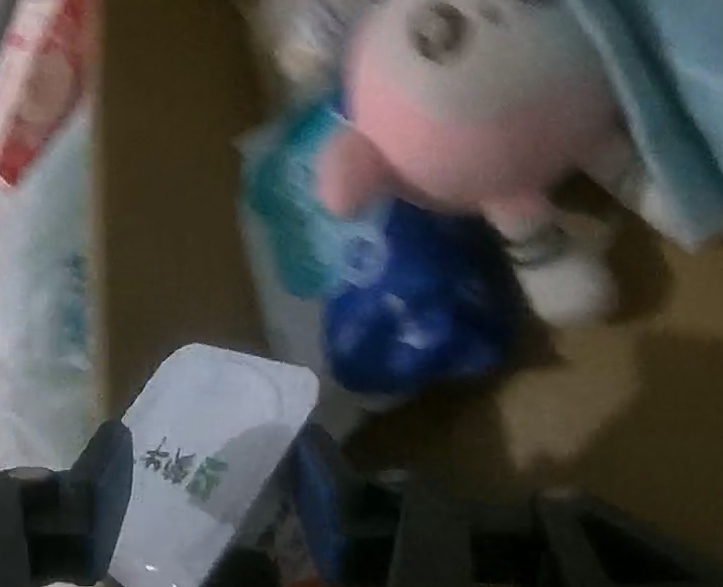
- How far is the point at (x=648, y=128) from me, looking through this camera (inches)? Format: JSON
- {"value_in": 7.8}
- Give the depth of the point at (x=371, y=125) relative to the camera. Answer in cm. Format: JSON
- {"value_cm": 24.6}
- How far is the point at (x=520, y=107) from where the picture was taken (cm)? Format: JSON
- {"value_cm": 22.0}
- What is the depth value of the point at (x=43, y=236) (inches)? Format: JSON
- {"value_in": 12.9}
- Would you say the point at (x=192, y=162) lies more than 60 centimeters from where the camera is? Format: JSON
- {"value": false}
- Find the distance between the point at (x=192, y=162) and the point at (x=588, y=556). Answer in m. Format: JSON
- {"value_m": 0.279}
